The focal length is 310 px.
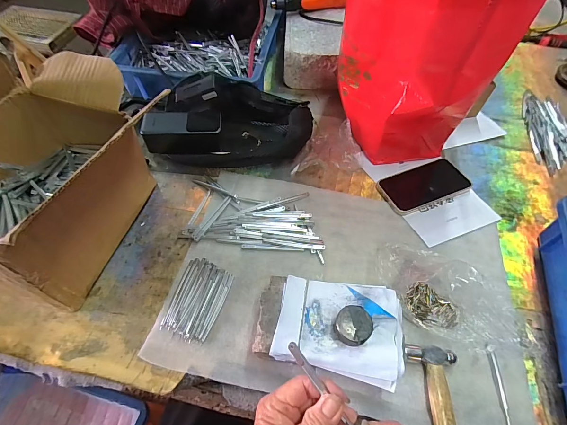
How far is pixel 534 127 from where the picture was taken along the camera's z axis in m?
0.583

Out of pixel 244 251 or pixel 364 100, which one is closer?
pixel 244 251

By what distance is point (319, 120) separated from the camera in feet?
1.923

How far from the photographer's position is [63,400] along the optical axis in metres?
0.552

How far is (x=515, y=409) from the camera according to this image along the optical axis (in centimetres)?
33.1

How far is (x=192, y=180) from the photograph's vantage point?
508 millimetres

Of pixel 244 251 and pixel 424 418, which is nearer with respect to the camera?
pixel 424 418

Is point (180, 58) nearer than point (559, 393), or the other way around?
point (559, 393)

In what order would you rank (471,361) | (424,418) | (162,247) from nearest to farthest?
(424,418) < (471,361) < (162,247)

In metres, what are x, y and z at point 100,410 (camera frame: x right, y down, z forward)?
(-0.323, 0.348, 0.540)

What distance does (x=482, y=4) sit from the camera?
1.061 feet

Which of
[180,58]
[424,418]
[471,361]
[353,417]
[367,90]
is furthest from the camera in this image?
[180,58]

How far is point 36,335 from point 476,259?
1.887 feet

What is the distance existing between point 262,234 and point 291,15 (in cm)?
49.8

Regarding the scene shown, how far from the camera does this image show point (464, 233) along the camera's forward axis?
0.461m

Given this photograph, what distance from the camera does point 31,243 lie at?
287mm

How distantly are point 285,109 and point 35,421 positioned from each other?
0.692m

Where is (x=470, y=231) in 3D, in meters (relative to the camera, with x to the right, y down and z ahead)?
(0.282, 0.029, 0.463)

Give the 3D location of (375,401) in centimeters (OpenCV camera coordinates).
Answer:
(9.9, 20.4, 33.0)

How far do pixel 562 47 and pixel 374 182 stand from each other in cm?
70.5

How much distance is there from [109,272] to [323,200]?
325mm

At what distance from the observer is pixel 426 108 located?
43.4 cm

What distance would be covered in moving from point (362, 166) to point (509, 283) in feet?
0.889
